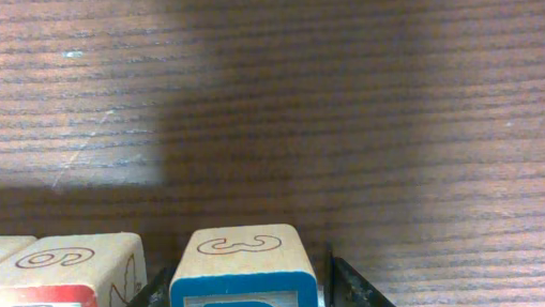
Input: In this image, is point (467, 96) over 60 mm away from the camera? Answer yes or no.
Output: Yes
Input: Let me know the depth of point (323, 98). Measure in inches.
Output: 3.7 in
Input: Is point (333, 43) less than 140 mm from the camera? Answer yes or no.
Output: Yes
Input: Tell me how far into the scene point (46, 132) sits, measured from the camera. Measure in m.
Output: 0.090 m
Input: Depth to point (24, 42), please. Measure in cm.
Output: 8.7 cm
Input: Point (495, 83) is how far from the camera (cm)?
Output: 9.6 cm
